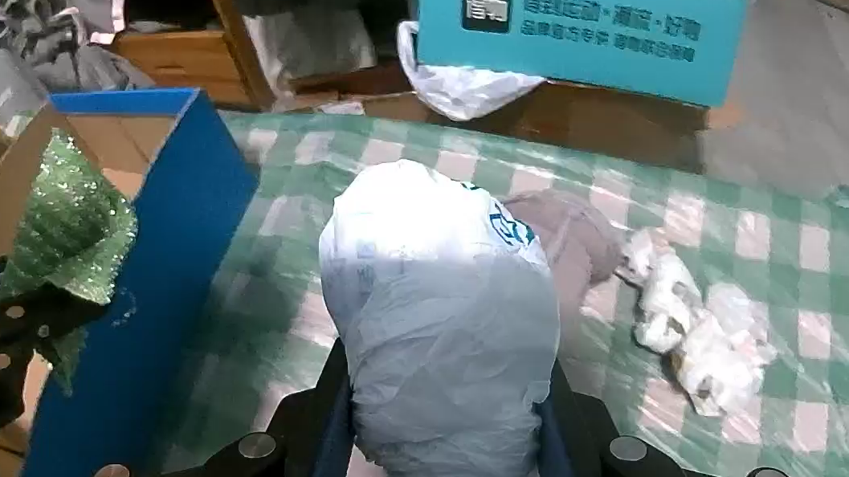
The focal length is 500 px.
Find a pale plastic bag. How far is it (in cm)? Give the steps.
Location: (438, 293)
Edge pixels: (353, 389), (558, 341)
Apparent span = √((558 − 353)² + (389 − 341)²) = 211 px
Physical span ≈ 4.3 cm
Distance from the camera = focal length × physical span ÷ apparent span = 500 × 4.3 ÷ 211 = 10.2 cm
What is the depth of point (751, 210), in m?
0.328
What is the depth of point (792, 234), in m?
0.317
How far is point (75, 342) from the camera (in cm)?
14.9
